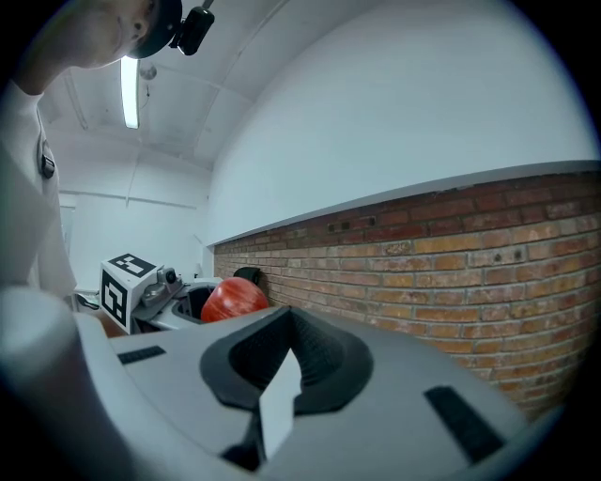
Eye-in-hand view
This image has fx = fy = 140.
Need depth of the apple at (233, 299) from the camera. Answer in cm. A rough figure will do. about 13 cm
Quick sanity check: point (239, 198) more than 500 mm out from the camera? yes
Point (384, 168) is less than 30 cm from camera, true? no
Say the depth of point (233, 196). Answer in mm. about 1272 mm
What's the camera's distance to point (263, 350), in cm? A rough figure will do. about 7 cm
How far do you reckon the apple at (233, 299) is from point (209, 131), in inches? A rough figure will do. about 101 in
